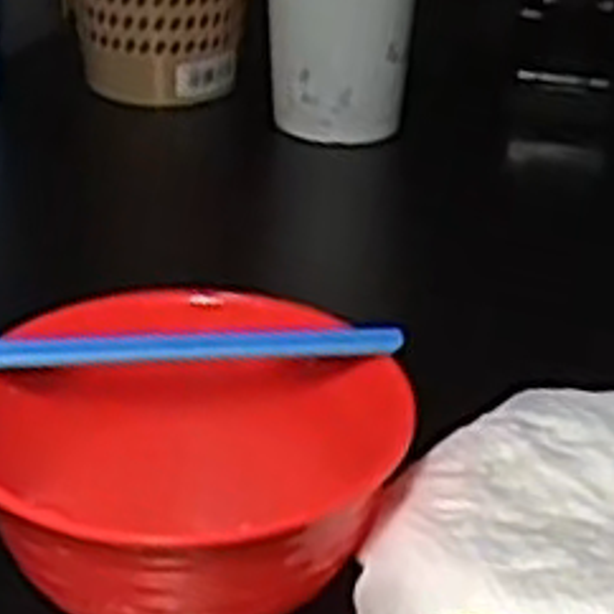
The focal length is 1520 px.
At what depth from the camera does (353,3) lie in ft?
2.06

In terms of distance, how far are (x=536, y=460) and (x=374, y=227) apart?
34.9 centimetres

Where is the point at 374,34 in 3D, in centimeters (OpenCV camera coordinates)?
(2.8, -11.4, 63.5)

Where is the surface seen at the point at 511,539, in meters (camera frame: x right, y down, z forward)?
(0.048, 0.055, 0.355)

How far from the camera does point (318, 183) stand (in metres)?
0.70

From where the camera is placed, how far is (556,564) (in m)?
0.35

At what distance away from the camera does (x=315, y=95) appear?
25.49 inches

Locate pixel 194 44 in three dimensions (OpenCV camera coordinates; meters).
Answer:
(-0.049, -0.116, 0.677)

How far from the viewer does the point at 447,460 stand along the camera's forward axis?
38.3 centimetres

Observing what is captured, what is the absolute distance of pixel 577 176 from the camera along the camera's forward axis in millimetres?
678

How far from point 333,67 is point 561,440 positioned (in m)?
0.29

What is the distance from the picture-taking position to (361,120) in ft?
2.14

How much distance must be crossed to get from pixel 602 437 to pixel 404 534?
0.204 feet

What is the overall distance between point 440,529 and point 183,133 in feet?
1.24

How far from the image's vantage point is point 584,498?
0.38 meters

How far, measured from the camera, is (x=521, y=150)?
664 mm
